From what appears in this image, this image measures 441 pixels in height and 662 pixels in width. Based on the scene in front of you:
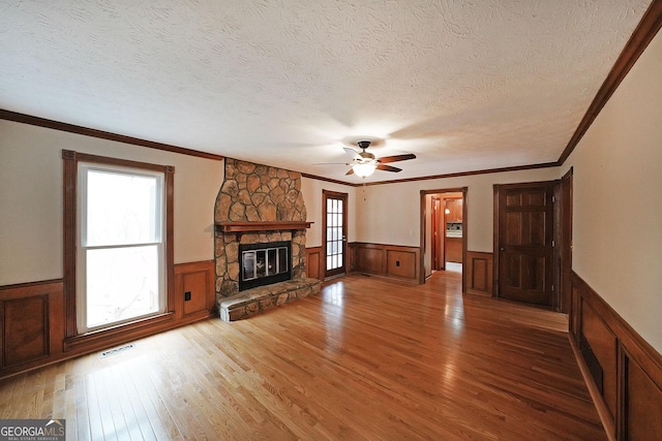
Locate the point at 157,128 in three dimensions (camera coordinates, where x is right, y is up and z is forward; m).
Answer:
(-1.89, 1.01, 2.80)

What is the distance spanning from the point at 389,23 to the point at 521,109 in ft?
5.57

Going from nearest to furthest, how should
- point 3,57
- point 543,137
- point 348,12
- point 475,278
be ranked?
point 348,12
point 3,57
point 543,137
point 475,278

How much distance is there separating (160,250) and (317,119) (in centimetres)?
271

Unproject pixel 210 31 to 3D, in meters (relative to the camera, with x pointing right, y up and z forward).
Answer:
(-0.63, 0.98, 1.33)

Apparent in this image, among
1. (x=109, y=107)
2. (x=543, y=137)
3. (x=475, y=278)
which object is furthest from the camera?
(x=475, y=278)

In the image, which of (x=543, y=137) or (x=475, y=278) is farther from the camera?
(x=475, y=278)

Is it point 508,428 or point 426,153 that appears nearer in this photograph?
point 508,428

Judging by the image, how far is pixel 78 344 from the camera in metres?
2.78

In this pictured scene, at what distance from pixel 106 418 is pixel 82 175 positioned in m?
2.42

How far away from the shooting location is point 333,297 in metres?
4.80

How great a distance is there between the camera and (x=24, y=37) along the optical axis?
1386mm

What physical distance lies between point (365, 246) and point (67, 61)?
606 cm

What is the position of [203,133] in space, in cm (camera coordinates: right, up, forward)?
(-147, 100, 296)

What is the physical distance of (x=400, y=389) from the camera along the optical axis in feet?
7.32

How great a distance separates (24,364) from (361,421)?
324cm

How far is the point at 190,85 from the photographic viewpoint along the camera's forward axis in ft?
6.15

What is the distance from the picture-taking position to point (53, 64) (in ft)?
5.36

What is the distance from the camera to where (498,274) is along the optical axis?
4.81 meters

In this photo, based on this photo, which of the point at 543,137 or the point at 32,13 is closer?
the point at 32,13

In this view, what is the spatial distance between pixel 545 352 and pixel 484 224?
8.59ft

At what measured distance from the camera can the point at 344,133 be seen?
9.43ft

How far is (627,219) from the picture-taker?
1525 millimetres
